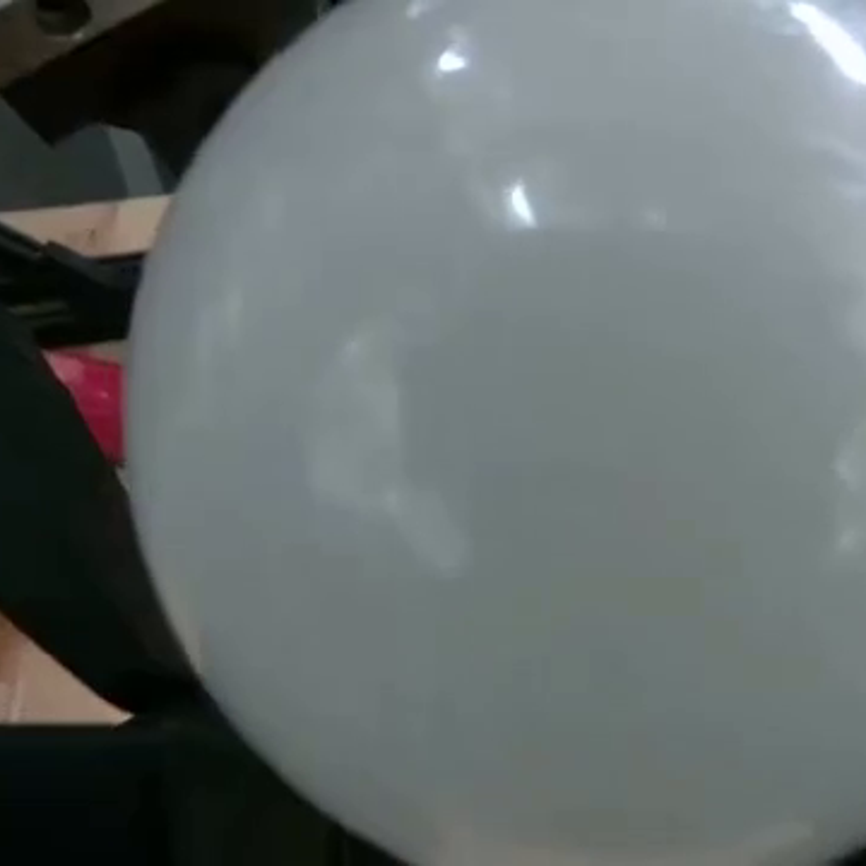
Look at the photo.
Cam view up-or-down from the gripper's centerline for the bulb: Up.
